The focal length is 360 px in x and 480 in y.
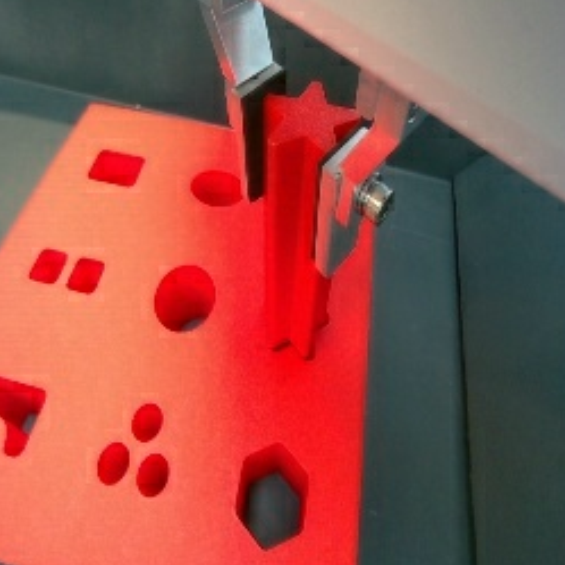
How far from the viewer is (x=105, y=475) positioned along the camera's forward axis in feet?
0.55

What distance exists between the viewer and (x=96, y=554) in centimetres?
15.2

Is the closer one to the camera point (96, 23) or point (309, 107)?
point (309, 107)

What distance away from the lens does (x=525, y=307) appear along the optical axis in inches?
9.14

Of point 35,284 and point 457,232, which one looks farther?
point 457,232

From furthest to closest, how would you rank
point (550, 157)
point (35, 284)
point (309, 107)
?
point (35, 284)
point (309, 107)
point (550, 157)

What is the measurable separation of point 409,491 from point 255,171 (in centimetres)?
17.3

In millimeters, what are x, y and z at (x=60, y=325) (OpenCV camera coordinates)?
(-125, 18, 197)

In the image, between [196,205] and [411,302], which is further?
[411,302]

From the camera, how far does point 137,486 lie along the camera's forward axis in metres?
0.16

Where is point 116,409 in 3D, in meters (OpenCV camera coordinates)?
(-0.084, 0.049, 0.179)

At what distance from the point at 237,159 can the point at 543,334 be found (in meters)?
0.22

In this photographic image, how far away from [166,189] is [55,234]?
0.07 meters

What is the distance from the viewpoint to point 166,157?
0.844 ft

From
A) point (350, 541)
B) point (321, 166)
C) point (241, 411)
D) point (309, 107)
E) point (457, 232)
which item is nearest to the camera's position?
point (321, 166)

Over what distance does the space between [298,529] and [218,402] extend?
7.5cm

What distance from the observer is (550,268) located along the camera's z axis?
0.754ft

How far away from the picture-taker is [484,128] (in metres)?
0.07

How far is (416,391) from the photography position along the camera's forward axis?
244mm

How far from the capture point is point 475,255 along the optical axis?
0.908 ft

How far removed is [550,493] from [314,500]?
125mm

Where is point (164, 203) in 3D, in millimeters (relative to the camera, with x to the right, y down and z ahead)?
(-80, -40, 239)

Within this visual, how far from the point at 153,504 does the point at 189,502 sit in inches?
0.65
